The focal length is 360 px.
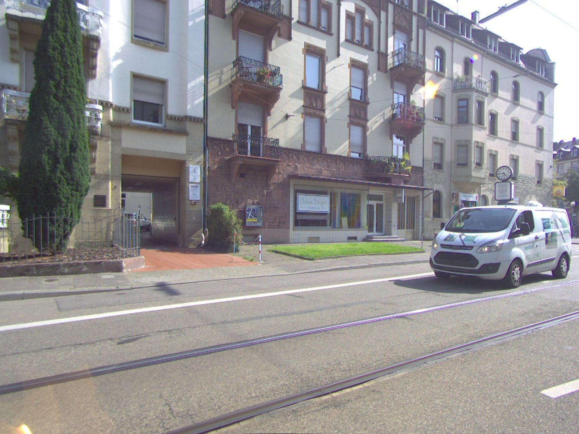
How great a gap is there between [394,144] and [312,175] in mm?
8586

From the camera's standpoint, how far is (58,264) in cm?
869

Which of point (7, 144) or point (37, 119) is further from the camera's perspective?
point (7, 144)

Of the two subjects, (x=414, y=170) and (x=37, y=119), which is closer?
(x=37, y=119)

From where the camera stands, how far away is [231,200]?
58.4 ft

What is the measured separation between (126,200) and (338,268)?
99.9 ft

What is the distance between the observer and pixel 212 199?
17.3 m

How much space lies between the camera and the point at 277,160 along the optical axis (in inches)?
719

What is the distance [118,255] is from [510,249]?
33.6 ft

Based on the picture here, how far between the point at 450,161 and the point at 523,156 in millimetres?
12273

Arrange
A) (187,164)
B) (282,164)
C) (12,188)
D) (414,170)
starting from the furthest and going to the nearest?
(414,170) > (282,164) > (187,164) > (12,188)

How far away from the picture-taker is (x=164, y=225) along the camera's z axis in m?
20.9

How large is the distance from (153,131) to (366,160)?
13.1 meters

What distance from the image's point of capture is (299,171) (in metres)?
20.1

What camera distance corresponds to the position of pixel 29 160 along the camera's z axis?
8.80 meters

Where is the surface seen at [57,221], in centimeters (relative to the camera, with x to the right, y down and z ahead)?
(-605, 12, 918)

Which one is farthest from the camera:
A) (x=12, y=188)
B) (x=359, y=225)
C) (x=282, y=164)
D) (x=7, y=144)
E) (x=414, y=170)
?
(x=414, y=170)

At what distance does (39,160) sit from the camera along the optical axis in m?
8.86

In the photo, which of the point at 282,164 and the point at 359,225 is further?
the point at 359,225

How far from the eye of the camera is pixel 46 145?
8.94m

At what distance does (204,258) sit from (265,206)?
7.11m

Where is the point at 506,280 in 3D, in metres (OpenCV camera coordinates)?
(5.40, 1.53, 8.96)

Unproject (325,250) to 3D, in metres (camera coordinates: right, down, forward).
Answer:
(1.46, 1.29, 14.31)
